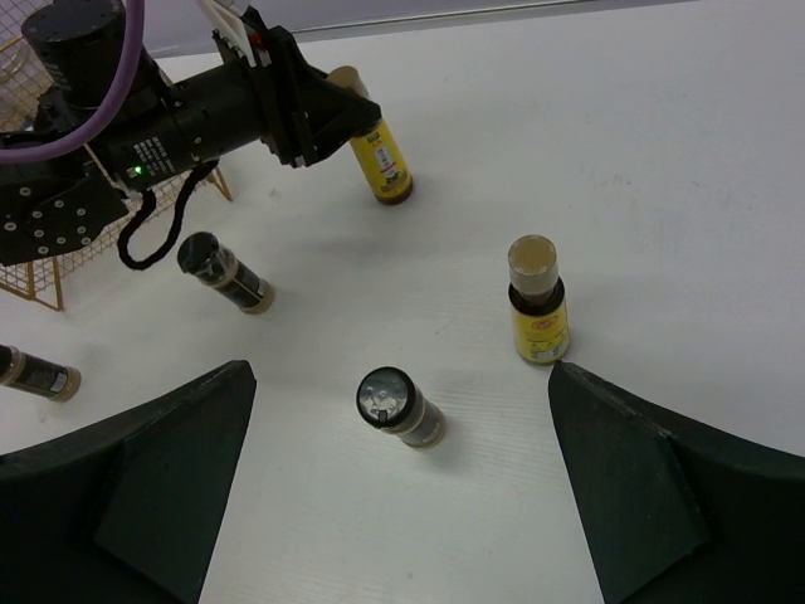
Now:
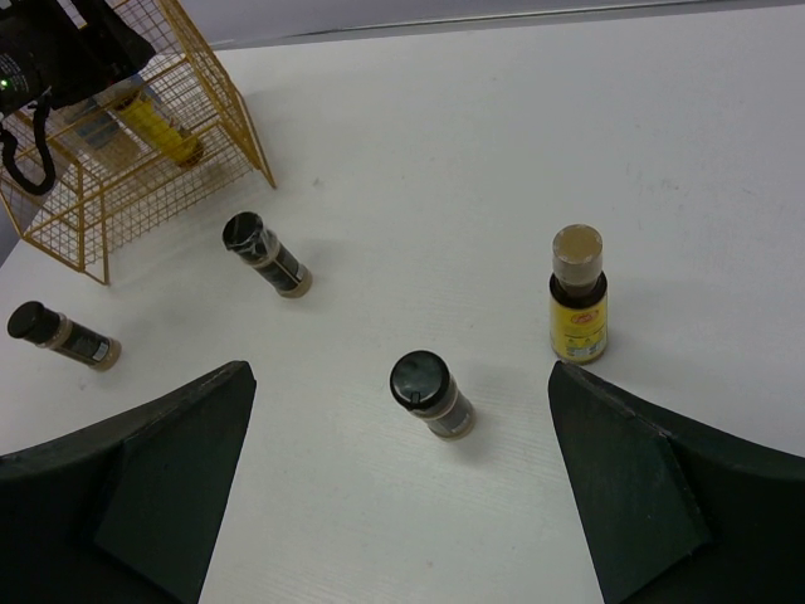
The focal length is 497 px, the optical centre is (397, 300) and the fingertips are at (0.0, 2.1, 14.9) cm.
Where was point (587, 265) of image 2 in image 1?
[543, 275]
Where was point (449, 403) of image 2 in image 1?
[417, 416]
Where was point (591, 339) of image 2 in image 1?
[553, 342]
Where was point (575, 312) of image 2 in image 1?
[535, 319]
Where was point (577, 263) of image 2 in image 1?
[534, 275]
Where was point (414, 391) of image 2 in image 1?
[381, 410]
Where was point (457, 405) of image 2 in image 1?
[426, 417]
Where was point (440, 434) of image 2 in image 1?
[412, 445]
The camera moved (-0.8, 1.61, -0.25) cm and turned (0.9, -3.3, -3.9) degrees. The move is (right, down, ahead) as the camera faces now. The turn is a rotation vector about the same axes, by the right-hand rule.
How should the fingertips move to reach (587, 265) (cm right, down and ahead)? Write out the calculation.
Same point in image 1: (543, 275)
Lens distortion: small
With the camera's turn undone = (543, 275) rotated by (-0.9, 3.3, 3.9) degrees = (576, 294)
Shift in y = 294 - 265 = 29 px
Pixels from centre = 294 - 300 = -6 px
Depth = (focal length · move down - pixels from centre · move ahead) / shift = (497 · 1.61 - (-6) · (-0.25)) / 29 = (800.17 - 1.5) / 29 = 798.67 / 29 = 27.5 cm
Right of the camera = (x - centre x) · depth / focal length = (587 - 397) · 27.5 / 497 = 10.5 cm
Down from the camera = (y - centre y) · depth / focal length = (265 - 300) · 27.5 / 497 = -1.9 cm
From the fingertips = (right, down, depth) - fingertips = (10.5, -1.9, 27.5) - (0.0, 2.1, 14.9) = (10.5, -4.0, 12.6) cm
If I closed now, would that point be between the fingertips? no
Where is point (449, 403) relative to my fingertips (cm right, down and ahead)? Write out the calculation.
Same point in image 1: (417, 416)
Lens distortion: small
With the camera's turn undone = (417, 416) rotated by (-0.9, 3.3, 3.9) degrees = (438, 427)
Shift in y = 427 - 403 = 24 px
Pixels from centre = 427 - 300 = 127 px
Depth = (focal length · move down - pixels from centre · move ahead) / shift = (497 · 1.61 - 127 · (-0.25)) / 24 = (800.17 - (-31.75)) / 24 = 831.92 / 24 = 34.7 cm
Right of the camera = (x - centre x) · depth / focal length = (449 - 397) · 34.7 / 497 = 3.6 cm
Down from the camera = (y - centre y) · depth / focal length = (403 - 300) · 34.7 / 497 = 7.2 cm
From the fingertips = (right, down, depth) - fingertips = (3.6, 7.2, 34.7) - (0.0, 2.1, 14.9) = (3.6, 5.1, 19.8) cm
If I closed now, would that point be between the fingertips? no
